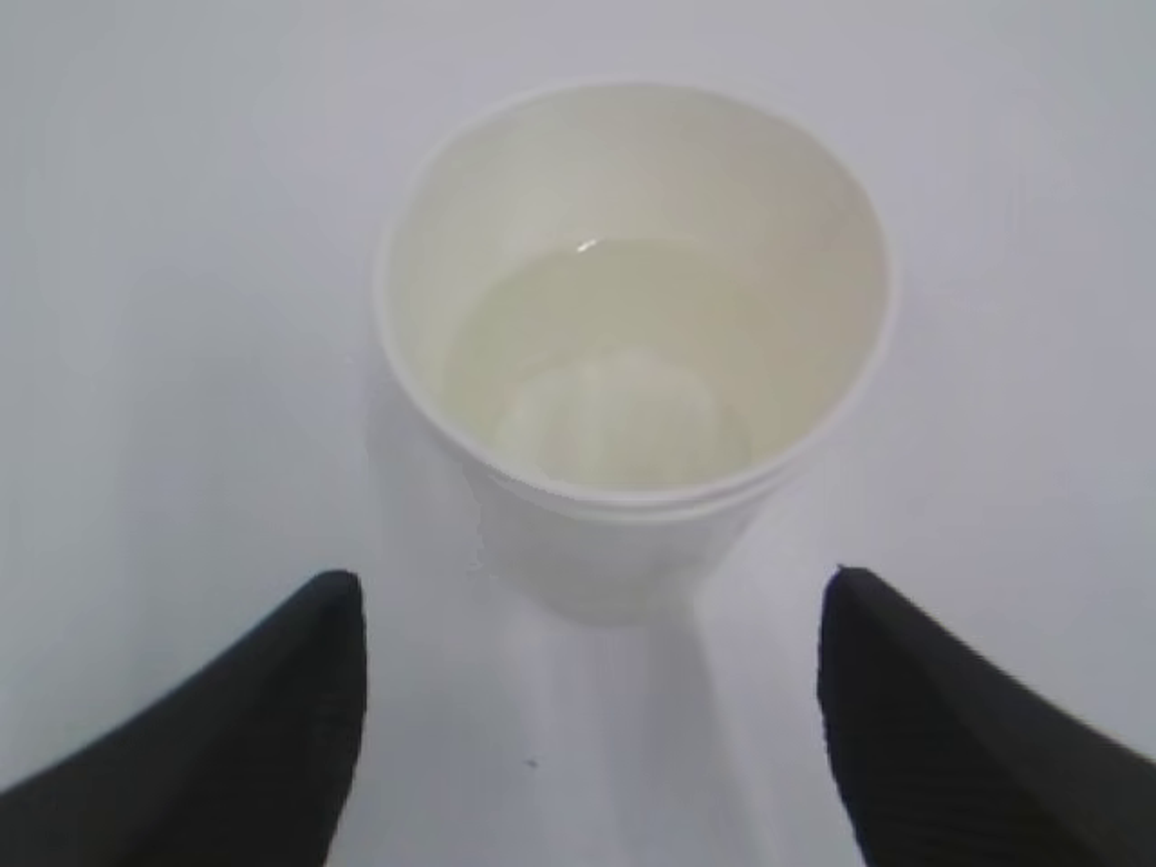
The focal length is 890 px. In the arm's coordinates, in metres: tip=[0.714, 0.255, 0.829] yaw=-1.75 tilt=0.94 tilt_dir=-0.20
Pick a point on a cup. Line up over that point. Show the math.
Cup: at (620, 555)
Spot straight below the gripper: (579, 739)
Error right in the picture ~ 0.009 m
Error up in the picture ~ 0.037 m
Picture right, in the arm's axes = (cos(yaw), sin(yaw)) = (cos(-1.75), sin(-1.75)) = (-0.178, -0.984)
Picture up, in the arm's axes = (-sin(yaw), cos(yaw)) = (0.984, -0.178)
Move = error right * picture right + error up * picture up = 0.009 * (-0.178, -0.984) + 0.037 * (0.984, -0.178) = (0.035, -0.015) m
Target = tip + move = (0.714, 0.255) + (0.035, -0.015) = (0.749, 0.240) m
Distance to move = sqrt(0.035**2 + (-0.015)**2) = 0.038 m
Lined up to begin with (within 0.02 m)? 0.038 >= 0.02, so no
